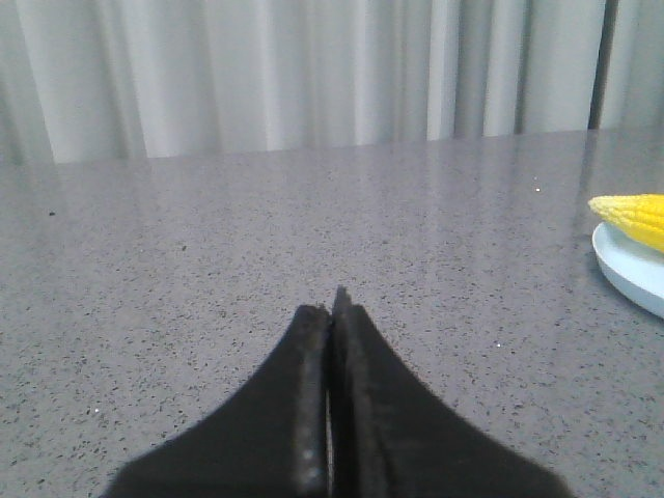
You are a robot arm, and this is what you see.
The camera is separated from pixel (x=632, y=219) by 37.7 cm.
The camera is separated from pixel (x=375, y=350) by 9.6 cm.
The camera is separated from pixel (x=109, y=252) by 44.5 cm.
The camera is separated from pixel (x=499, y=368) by 28.2 cm.
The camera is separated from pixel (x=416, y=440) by 6.7 cm.
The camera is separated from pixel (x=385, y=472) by 6.2 cm.
